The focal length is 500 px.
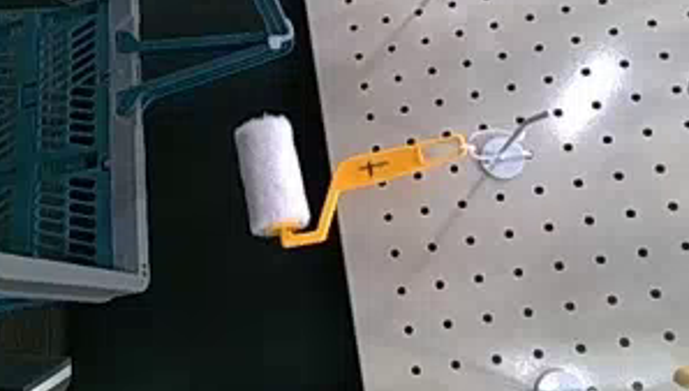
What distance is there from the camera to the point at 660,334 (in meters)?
0.36

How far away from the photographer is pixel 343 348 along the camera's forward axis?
1.300 feet

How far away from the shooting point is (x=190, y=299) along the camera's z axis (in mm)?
422

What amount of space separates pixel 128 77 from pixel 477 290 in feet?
0.96

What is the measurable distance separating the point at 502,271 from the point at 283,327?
0.18 m

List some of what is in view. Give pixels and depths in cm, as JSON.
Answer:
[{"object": "crate", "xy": [121, 112], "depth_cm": 32.2}]

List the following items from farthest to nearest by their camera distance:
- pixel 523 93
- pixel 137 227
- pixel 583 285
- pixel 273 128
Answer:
pixel 523 93, pixel 583 285, pixel 273 128, pixel 137 227

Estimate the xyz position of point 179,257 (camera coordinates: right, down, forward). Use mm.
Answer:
(-146, 55, 432)

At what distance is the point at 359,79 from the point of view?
0.43m

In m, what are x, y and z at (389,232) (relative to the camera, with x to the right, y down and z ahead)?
(0.035, 0.029, 0.399)

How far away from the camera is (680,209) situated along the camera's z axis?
0.37 meters

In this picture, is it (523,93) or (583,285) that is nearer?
(583,285)

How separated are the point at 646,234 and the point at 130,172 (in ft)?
1.18

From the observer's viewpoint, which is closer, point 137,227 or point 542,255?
point 137,227

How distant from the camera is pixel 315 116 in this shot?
444 millimetres

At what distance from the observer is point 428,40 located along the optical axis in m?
0.43

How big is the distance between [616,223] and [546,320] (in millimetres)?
88

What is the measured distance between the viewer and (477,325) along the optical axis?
0.38 metres
